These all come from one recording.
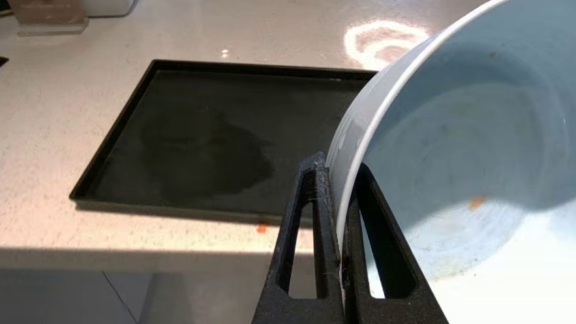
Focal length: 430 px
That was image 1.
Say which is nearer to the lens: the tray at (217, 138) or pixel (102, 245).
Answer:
pixel (102, 245)
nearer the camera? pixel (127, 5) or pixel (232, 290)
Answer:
pixel (127, 5)
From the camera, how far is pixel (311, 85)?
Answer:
55.7 centimetres
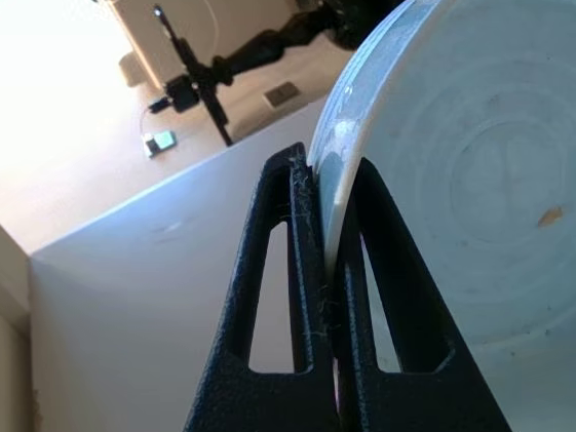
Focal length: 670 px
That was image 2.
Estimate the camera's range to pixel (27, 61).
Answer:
262.4 centimetres
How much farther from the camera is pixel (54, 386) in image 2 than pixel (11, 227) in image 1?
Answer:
18.4 centimetres
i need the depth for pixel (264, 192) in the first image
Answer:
42.5 centimetres
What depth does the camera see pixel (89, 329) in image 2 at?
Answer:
62.4 centimetres
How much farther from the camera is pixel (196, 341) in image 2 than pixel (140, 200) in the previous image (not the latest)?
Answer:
15.3 centimetres
